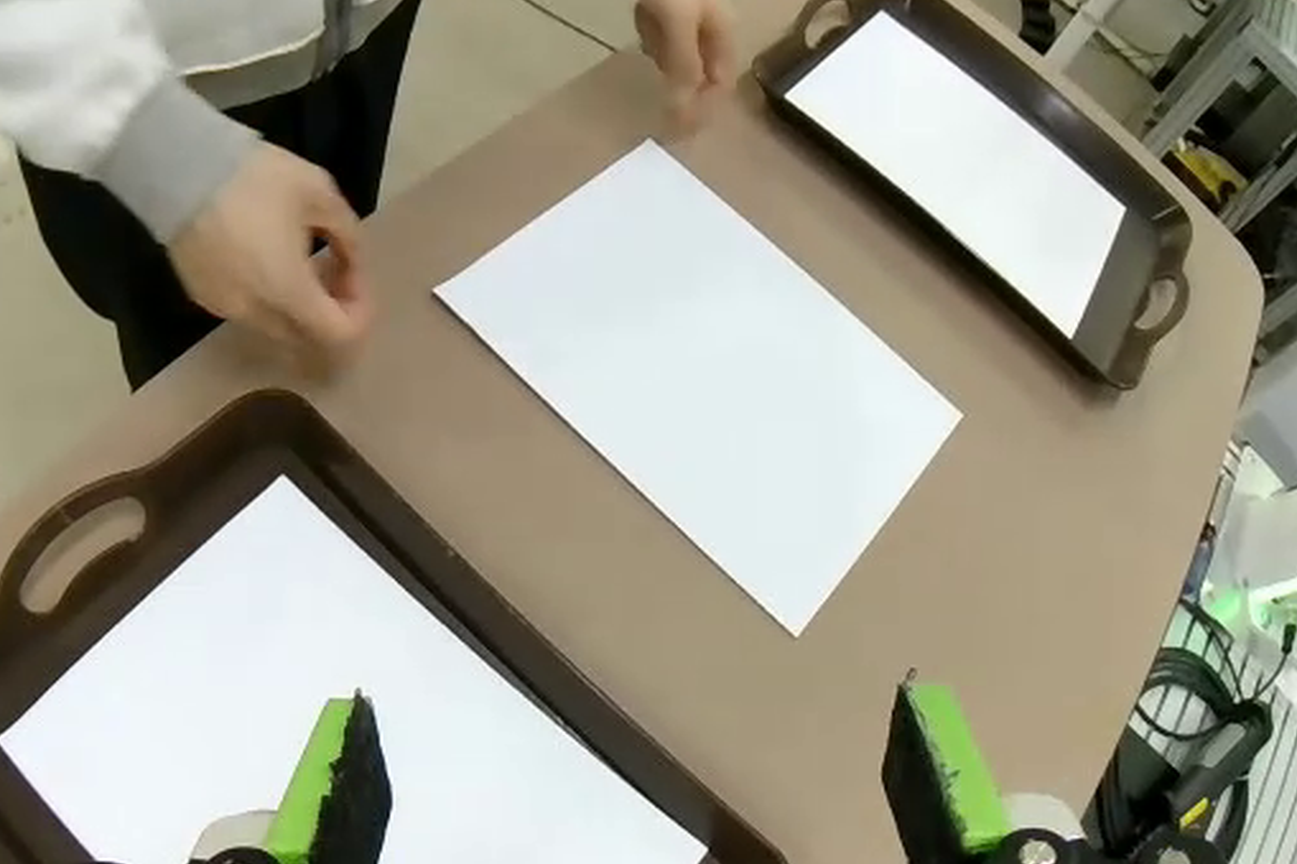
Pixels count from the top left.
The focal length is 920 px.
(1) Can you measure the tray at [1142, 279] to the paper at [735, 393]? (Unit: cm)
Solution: About 44.2 cm, straight-line.
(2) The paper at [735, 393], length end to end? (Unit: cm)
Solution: Maybe 29.0 cm.
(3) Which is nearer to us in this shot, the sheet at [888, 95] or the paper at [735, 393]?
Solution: The paper is in front.
